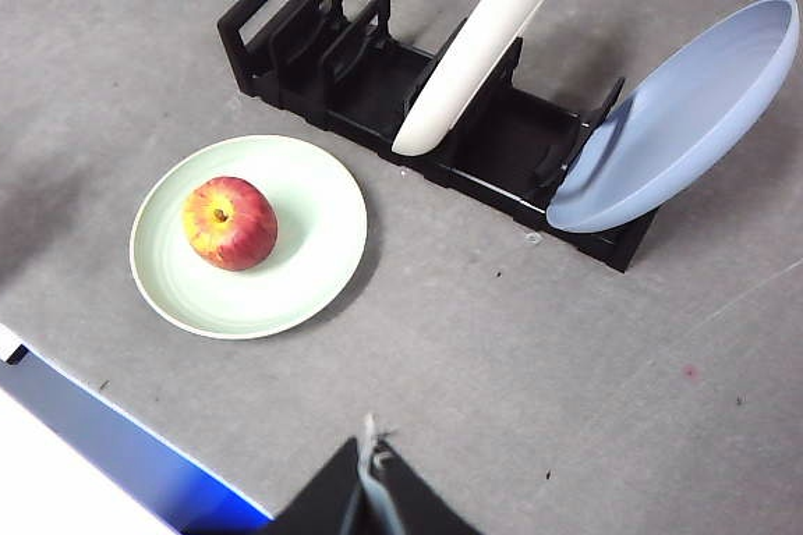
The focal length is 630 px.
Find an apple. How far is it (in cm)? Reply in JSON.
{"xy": [232, 223], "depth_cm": 47.8}
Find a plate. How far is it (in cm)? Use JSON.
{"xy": [319, 240], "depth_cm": 54.1}
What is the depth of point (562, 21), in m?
0.624
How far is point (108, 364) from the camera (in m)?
0.510
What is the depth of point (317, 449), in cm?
46.9
